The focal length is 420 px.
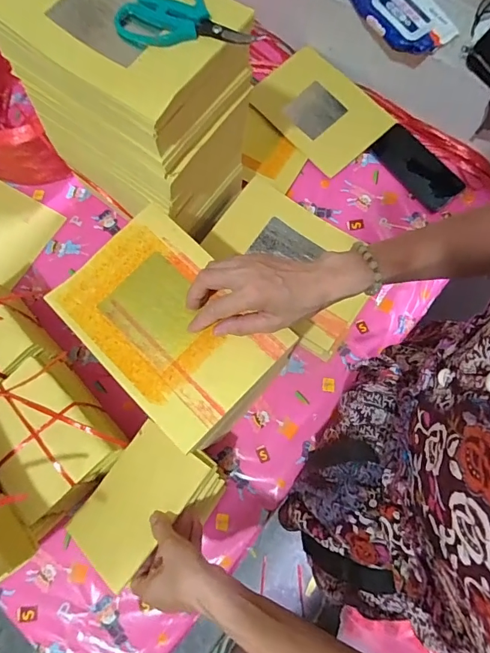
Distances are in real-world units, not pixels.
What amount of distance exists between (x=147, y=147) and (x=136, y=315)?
179mm

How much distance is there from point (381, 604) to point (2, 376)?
1.660ft

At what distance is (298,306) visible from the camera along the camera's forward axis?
1.300 feet

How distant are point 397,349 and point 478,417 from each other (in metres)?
0.268

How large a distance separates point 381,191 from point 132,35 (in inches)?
18.32

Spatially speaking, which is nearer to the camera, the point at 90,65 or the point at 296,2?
the point at 90,65

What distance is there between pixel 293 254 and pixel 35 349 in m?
0.374

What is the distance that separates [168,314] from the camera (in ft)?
1.458

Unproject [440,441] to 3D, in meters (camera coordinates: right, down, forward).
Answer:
(0.124, 0.073, 0.268)

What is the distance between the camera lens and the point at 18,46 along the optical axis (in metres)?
0.420

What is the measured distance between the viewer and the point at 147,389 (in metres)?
0.425

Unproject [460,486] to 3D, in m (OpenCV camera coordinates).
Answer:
(0.116, 0.086, 0.229)

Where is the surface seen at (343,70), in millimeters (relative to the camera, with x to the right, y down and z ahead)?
(180, -469, 740)

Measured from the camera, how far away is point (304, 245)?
0.596 metres

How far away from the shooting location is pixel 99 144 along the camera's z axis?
505mm

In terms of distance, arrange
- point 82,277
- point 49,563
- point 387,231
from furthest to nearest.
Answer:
1. point 387,231
2. point 49,563
3. point 82,277

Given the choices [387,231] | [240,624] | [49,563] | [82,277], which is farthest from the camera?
[387,231]

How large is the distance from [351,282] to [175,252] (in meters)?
0.195

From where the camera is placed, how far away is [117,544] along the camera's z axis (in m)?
0.495

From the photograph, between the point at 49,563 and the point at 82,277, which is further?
the point at 49,563

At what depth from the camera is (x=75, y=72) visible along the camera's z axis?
39.9 cm

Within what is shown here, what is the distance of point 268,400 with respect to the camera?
0.639 m

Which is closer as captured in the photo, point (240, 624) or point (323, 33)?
point (240, 624)
